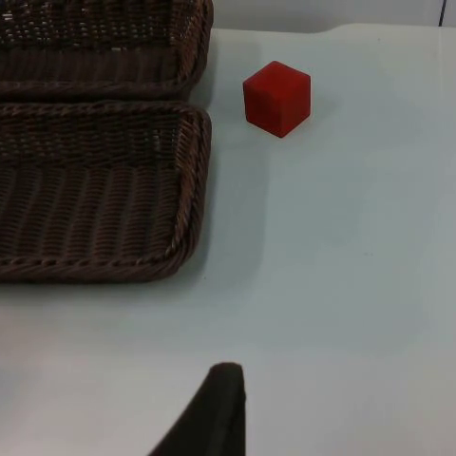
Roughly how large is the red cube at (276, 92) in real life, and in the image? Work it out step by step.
Physical span ≈ 7.4 cm
Edges: (276, 62), (276, 135)
Span in the image = 135 - 62 = 73 px
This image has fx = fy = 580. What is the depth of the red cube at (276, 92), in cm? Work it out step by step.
Distance from the camera = focal length × physical span / span in the image = 580 × 7.4 / 73 = 58.8 cm
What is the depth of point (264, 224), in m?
0.518
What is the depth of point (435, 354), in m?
0.429
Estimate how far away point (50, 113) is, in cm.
53.2
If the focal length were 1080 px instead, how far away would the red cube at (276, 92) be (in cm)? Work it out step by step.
Distance from the camera = focal length × physical span / span in the image = 1080 × 7.4 / 73 = 109.5 cm
